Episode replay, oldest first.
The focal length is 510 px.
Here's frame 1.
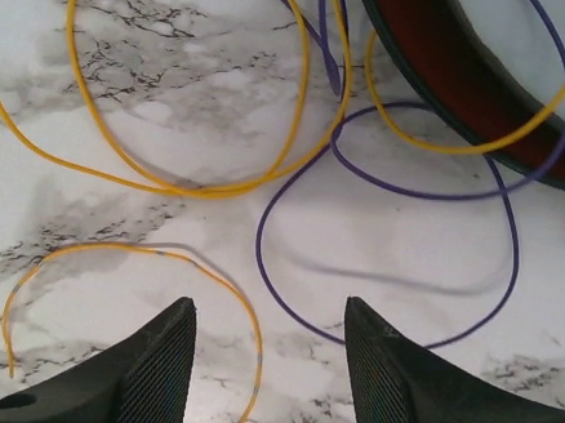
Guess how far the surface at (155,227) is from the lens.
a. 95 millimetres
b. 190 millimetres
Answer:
b
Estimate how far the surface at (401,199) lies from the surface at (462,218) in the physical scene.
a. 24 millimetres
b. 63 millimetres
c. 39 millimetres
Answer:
a
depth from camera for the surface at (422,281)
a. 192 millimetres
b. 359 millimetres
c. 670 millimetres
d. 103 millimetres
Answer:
a
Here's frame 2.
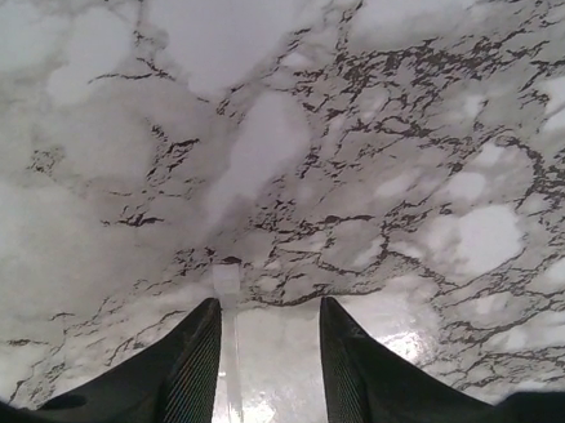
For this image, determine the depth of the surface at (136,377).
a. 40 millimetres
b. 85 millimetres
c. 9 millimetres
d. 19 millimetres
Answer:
b
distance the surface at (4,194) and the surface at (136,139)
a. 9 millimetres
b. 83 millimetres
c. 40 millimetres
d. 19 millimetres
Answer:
c
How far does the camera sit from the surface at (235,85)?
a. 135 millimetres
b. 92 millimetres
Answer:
a
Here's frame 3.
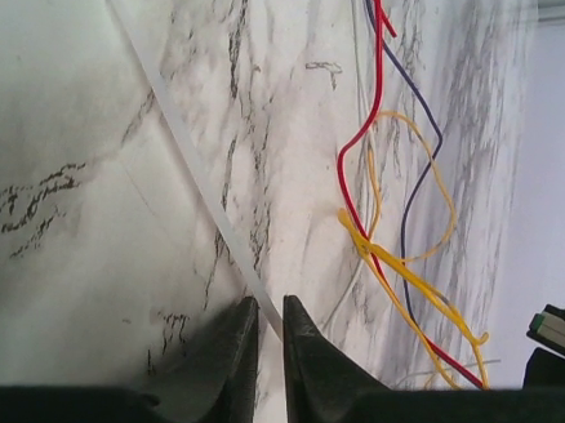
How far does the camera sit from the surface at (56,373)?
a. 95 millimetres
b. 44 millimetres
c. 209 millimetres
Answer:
a
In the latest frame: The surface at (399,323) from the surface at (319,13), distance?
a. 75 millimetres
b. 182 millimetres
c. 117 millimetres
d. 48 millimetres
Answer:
b
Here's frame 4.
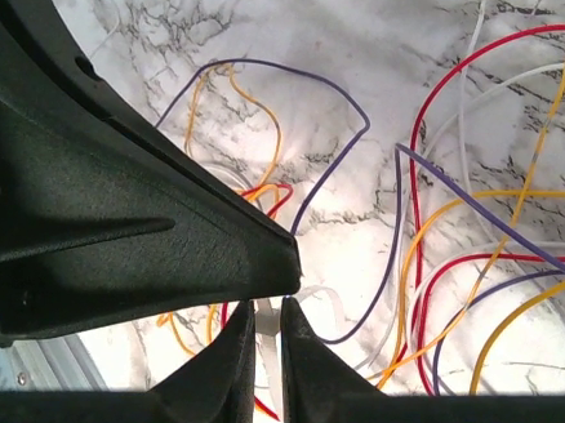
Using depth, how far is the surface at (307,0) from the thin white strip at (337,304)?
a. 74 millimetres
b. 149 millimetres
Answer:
b
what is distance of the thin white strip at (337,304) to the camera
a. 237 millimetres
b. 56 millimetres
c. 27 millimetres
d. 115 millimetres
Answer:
a
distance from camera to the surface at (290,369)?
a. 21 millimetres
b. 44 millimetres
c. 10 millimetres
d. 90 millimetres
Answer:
d
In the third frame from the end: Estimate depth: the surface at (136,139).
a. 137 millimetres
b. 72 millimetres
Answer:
a
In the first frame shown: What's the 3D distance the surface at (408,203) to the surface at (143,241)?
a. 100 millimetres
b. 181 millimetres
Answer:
a
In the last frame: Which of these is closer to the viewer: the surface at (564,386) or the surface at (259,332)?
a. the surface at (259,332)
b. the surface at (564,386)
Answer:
a
